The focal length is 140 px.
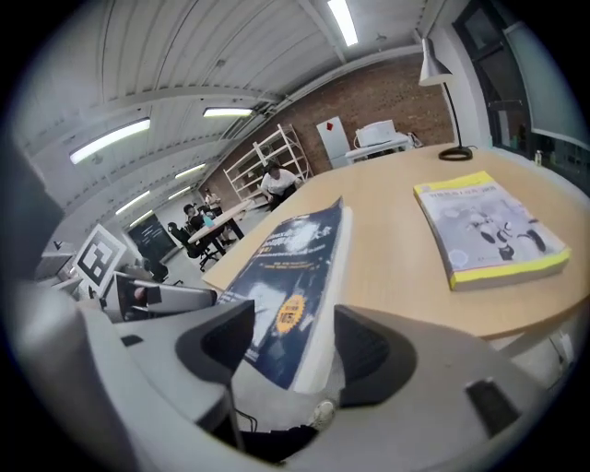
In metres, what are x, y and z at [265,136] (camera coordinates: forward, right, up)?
(3.888, -0.927, 3.144)

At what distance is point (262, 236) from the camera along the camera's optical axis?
0.44m

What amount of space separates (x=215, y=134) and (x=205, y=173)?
10.773ft

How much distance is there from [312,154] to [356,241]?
414.8 cm

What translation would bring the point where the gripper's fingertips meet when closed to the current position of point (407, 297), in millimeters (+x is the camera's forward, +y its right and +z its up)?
(9, 126, -13)

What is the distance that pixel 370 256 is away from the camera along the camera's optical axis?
186mm

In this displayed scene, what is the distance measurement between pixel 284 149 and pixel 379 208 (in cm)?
410.3

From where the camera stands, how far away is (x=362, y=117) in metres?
2.47

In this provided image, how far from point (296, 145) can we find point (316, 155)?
638 millimetres

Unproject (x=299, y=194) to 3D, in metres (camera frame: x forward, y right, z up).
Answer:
(0.732, 0.028, 0.218)

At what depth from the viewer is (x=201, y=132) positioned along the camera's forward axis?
107.99 inches

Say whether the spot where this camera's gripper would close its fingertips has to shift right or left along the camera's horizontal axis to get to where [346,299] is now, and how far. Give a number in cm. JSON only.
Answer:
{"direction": "right", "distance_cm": 6.9}

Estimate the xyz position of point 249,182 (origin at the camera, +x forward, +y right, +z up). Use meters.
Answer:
(4.875, -1.661, 1.958)

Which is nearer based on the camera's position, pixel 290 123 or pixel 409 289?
pixel 409 289

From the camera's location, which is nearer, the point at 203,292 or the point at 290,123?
the point at 203,292

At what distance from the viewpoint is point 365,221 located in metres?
0.26

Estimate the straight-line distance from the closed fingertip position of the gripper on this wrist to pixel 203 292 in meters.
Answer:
0.13

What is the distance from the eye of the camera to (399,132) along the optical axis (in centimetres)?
226.4

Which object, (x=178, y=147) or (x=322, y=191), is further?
(x=178, y=147)

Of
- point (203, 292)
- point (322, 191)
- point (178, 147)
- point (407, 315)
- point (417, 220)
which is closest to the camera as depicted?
point (407, 315)

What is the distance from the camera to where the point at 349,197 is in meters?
0.40

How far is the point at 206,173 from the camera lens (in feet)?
19.29

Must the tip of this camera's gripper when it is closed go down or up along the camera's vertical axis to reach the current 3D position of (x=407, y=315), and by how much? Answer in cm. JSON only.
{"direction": "down", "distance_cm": 2.6}

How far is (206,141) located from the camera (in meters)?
3.15

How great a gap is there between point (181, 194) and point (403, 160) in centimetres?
785.1

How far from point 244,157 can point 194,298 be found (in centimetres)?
467.8

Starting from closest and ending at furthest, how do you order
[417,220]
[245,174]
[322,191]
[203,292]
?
[203,292], [417,220], [322,191], [245,174]
